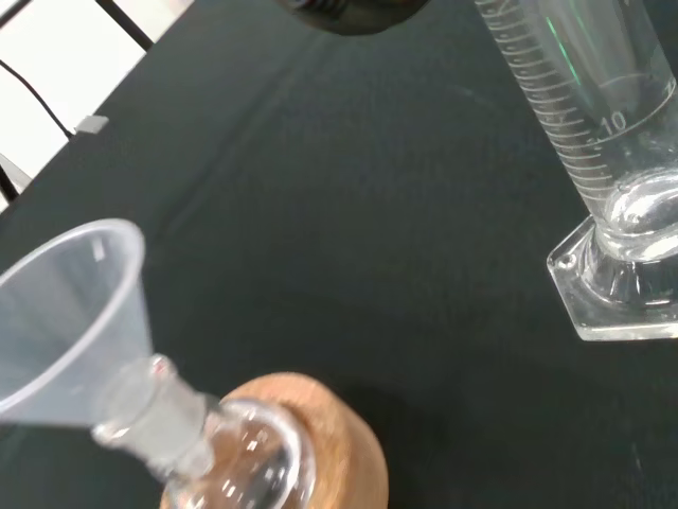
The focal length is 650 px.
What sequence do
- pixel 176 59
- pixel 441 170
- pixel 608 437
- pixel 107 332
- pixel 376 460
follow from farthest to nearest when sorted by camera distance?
1. pixel 176 59
2. pixel 441 170
3. pixel 376 460
4. pixel 608 437
5. pixel 107 332

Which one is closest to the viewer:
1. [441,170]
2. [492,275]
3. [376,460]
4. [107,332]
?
[107,332]

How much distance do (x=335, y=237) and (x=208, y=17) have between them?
37.8cm

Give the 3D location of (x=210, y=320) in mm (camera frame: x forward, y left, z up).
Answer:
(342, 70, -35)

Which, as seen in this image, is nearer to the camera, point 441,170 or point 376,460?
point 376,460

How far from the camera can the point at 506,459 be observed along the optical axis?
0.218 meters

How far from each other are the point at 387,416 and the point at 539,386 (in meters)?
0.059

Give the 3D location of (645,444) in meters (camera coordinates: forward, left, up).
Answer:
(0.200, -0.093, -0.058)

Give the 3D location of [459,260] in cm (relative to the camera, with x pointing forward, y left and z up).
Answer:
(28.2, -5.1, -0.2)

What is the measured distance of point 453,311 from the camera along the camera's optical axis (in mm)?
267

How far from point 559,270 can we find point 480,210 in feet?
0.177

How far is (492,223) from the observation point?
28.5 centimetres

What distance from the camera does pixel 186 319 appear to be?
1.157 ft

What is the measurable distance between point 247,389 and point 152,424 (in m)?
0.071

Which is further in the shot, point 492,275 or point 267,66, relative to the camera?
point 267,66

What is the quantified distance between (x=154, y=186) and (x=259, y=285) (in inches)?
6.73

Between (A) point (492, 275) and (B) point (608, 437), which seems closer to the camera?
(B) point (608, 437)

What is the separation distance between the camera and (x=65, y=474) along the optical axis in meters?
0.327

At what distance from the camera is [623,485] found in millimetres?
196

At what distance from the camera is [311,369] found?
0.937 feet

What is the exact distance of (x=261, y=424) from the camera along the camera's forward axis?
0.218m

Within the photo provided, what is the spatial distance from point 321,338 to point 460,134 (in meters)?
0.129

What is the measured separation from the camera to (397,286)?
29.0 cm
